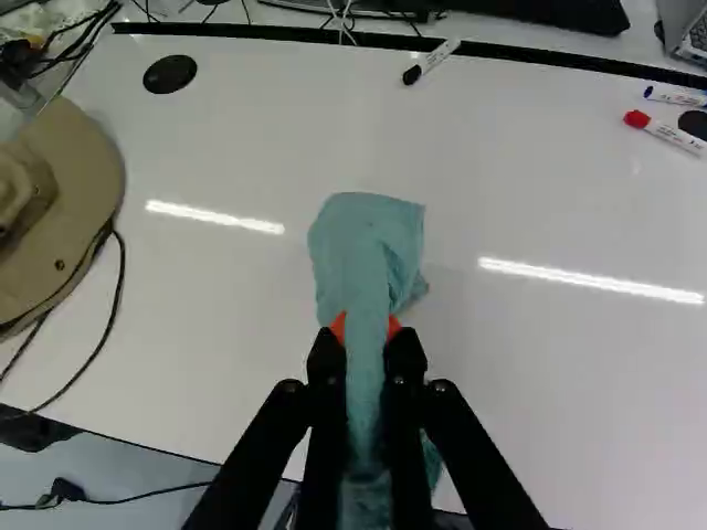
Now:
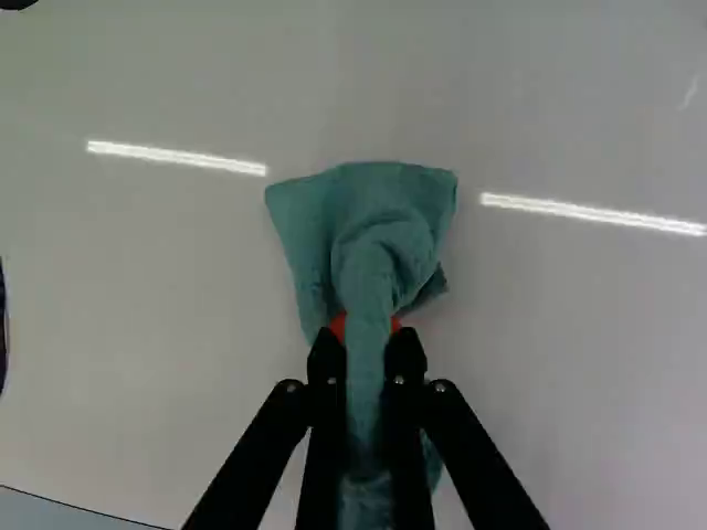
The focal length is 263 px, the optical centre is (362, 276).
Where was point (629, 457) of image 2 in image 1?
[592, 411]
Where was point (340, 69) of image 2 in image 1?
[376, 146]
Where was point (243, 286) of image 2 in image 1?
[304, 274]
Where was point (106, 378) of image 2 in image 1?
[194, 336]
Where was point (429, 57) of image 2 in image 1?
[431, 143]
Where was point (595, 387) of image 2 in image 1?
[557, 353]
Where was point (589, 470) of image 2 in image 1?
[561, 420]
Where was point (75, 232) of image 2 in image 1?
[188, 234]
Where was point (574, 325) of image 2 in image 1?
[537, 308]
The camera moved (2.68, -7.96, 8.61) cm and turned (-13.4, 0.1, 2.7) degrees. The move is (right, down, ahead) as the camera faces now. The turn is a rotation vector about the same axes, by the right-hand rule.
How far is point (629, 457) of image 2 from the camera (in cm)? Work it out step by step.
In image 1: (592, 411)
Lens distortion: too large to triangulate
Estimated depth ≈ 19.5 cm
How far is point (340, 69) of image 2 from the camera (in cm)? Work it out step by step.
In image 1: (376, 146)
Lens distortion: small
With the camera's turn undone = (376, 146) rotated by (13.4, -0.1, -2.7) degrees = (369, 57)
Shift in x = 369 - 340 = 29 px
Pixels from centre = 369 - 362 = 7 px
Depth = (focal length * move right - pixels from centre * move ahead) / shift = (263 * 2.68 - 7 * 8.61) / 29 = (704.84 - 60.27) / 29 = 644.57 / 29 = 22.2 cm
